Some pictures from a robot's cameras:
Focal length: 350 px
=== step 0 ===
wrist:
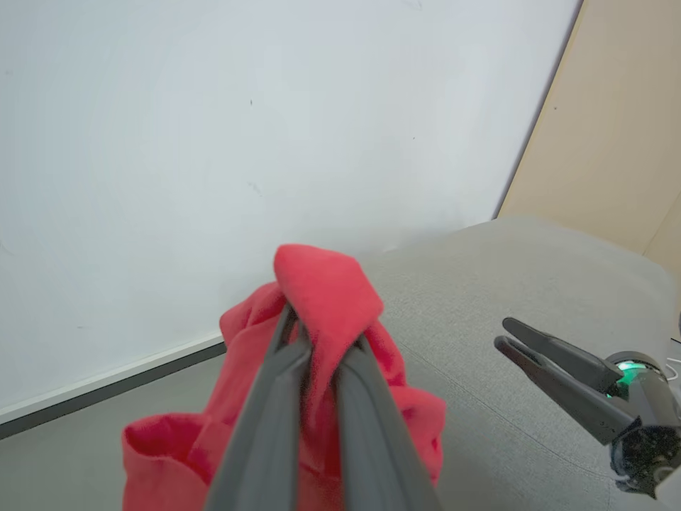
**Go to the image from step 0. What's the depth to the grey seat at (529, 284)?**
Roughly 73.6 cm

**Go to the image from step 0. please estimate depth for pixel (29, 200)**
Roughly 46.1 cm

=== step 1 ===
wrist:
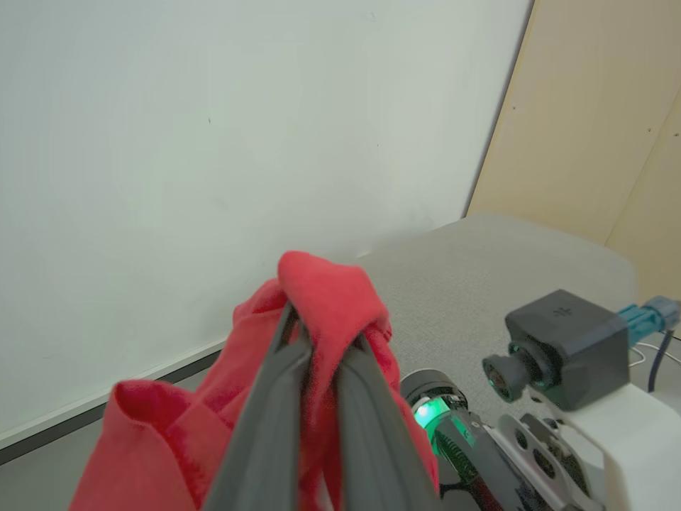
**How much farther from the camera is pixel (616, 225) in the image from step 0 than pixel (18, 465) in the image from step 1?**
83.4 cm

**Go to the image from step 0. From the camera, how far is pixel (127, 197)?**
Roughly 55.8 cm

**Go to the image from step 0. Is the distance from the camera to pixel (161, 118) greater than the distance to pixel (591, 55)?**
No

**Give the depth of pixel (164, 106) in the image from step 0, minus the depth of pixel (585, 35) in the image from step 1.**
-77.9 cm

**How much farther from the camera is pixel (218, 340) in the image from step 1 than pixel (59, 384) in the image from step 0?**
25.7 cm

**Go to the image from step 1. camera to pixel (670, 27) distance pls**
Roughly 119.0 cm

